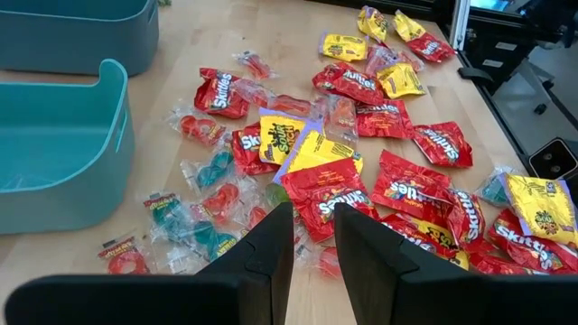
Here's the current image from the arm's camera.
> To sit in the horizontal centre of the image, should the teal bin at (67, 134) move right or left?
right
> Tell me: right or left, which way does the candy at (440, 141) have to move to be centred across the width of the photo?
left
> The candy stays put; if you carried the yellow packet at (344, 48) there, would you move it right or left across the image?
right
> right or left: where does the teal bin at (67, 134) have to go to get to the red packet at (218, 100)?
right
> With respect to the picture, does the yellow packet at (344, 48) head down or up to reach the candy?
down
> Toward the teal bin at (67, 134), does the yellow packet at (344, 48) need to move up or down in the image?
down
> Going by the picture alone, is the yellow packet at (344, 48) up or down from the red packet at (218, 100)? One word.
up
